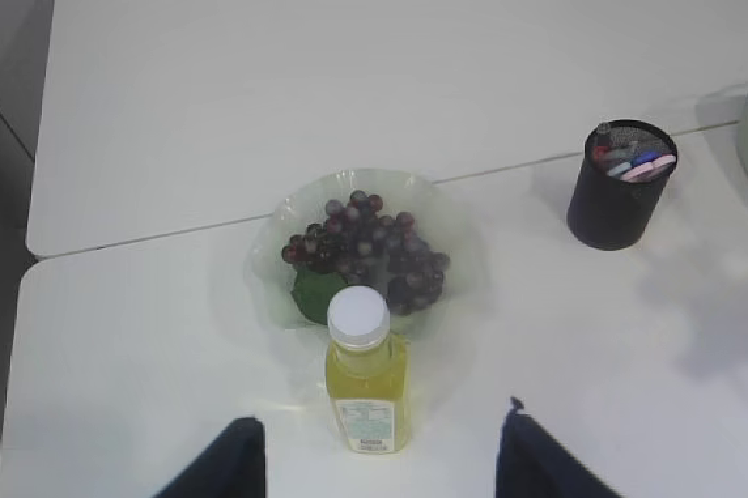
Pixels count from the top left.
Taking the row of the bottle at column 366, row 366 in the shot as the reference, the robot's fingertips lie below it.
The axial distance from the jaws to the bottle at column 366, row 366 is 11.5 inches.
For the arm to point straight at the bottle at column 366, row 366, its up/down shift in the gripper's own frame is 5.3 inches down.
